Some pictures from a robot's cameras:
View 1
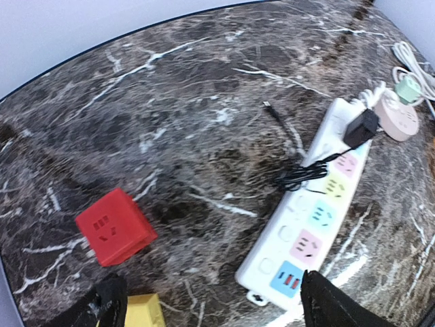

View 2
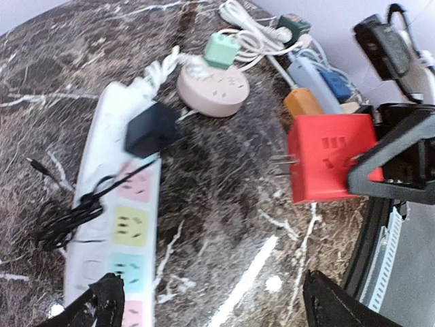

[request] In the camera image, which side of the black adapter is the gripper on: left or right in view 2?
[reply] right
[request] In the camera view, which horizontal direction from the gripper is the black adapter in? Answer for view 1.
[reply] right
